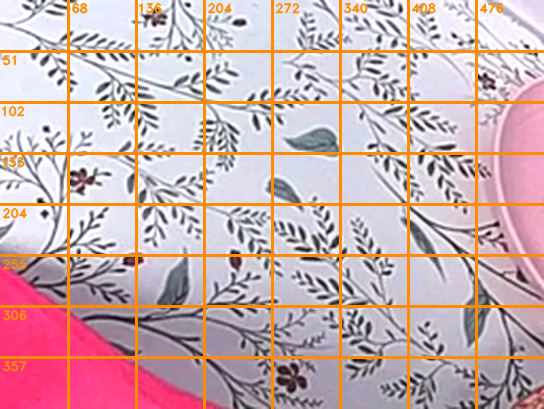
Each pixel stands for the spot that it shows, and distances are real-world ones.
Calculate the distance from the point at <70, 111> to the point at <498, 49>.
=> 296 millimeters.
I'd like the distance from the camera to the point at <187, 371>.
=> 322 millimeters.
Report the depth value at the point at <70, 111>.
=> 361 millimeters.
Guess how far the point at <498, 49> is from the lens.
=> 482 millimeters.
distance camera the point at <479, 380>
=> 363 millimeters.
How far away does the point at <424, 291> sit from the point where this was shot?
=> 378 millimeters.
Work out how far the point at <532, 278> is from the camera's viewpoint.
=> 382 millimeters.
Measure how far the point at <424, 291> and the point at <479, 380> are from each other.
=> 56 millimeters.
